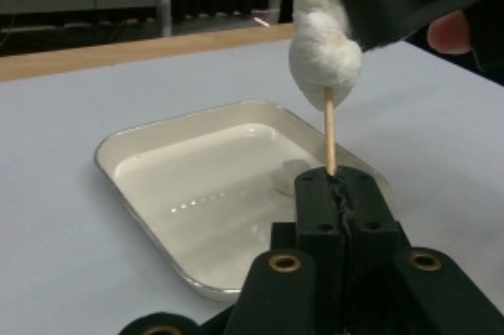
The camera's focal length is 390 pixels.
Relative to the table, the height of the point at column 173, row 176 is 0 millimeters.
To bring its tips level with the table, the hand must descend 96 millimeters.
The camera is 170 millimeters above the table.
